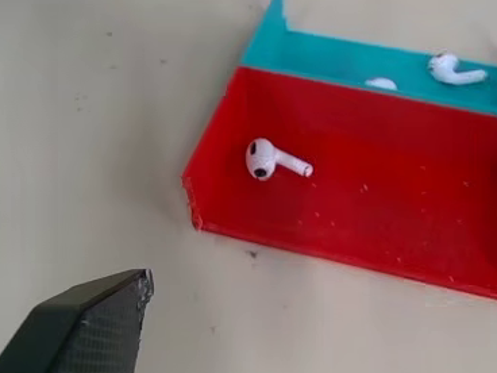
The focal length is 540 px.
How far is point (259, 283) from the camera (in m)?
0.234
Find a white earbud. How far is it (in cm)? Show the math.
Location: (442, 65)
Opposite edges: (430, 59), (475, 83)
Size in the image = sqrt((475 - 430)^2 + (83 - 59)^2) = 51 px
True size ≈ 2.9 cm
Depth = focal length * true size / size in the image = 540 * 2.9 / 51 = 30.7 cm
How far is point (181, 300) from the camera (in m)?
0.229
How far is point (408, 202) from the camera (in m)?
0.259
